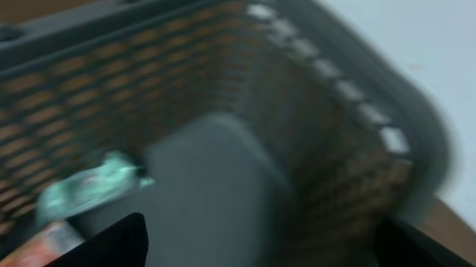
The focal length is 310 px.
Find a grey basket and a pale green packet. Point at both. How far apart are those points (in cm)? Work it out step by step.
Grey basket: pixel (88, 80), depth ≈ 28.7 cm
Pale green packet: pixel (105, 183), depth ≈ 37.2 cm
Gap in the image plane ≈ 11.8 cm
Depth gap = 37.2 - 28.7 = 8.5 cm
Straight-line distance = √(gap in the image plane² + depth gap²) = √(11.8² + 8.5²) = 14.5 cm
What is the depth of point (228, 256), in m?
0.405
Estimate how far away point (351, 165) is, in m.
0.358
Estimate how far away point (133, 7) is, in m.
0.267
